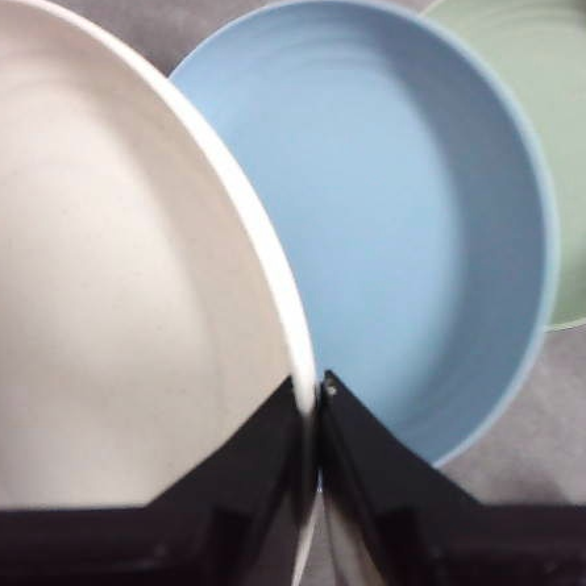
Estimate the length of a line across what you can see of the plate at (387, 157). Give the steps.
Actual size: about 16.9 cm
Edge pixels: (296, 0), (503, 404)
Size in pixels = sqrt((503 - 296)^2 + (404 - 0)^2) = 454 px
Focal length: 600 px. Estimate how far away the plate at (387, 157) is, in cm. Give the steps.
Distance from the camera = focal length * actual size / size in pixels = 600 * 16.9 / 454 = 22.3 cm
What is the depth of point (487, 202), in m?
0.217
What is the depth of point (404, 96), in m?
0.234
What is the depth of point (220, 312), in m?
0.149
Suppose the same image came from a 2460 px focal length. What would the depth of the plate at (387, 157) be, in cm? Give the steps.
Distance from the camera = focal length * actual size / size in pixels = 2460 * 16.9 / 454 = 91.6 cm
